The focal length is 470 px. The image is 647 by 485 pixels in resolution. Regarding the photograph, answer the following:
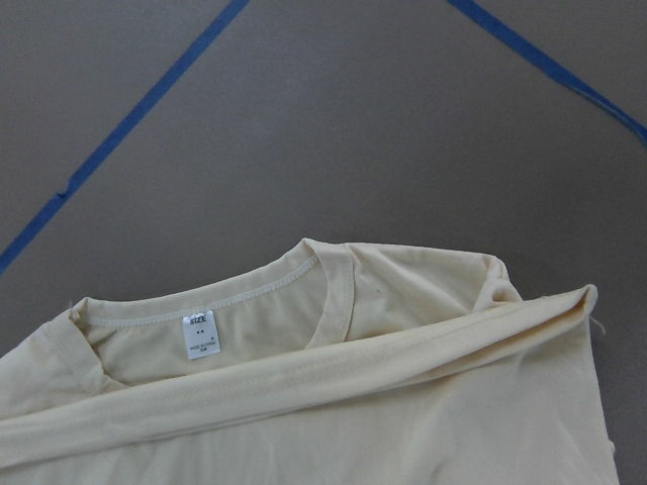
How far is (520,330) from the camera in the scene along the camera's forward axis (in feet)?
0.777

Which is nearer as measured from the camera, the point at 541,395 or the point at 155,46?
the point at 541,395

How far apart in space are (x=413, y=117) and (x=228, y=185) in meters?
0.124

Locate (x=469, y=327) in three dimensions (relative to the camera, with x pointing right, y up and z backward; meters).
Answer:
(0.076, -0.045, -0.244)

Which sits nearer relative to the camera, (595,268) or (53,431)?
(595,268)

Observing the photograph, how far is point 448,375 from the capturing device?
0.259 metres

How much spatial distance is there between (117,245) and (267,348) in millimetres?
119

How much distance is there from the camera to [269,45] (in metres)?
0.309

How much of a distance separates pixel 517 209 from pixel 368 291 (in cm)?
10.0

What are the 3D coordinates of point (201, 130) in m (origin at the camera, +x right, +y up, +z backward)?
(-0.081, 0.073, -0.308)

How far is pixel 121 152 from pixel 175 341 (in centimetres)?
13.1

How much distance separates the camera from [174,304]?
29.2 centimetres

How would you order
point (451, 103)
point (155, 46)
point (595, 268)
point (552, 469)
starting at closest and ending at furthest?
point (552, 469) < point (595, 268) < point (451, 103) < point (155, 46)

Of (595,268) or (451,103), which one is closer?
(595,268)

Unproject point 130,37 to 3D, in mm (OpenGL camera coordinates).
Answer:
(-135, 141, -324)

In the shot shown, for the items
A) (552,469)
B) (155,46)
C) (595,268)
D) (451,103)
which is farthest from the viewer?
(155,46)

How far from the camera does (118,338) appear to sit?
295 mm

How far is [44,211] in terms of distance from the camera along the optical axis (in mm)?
313

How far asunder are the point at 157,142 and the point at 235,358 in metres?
0.150

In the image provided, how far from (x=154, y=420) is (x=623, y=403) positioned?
268mm

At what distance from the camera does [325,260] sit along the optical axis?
284mm

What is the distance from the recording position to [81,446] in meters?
0.288

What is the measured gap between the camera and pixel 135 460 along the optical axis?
0.921 feet
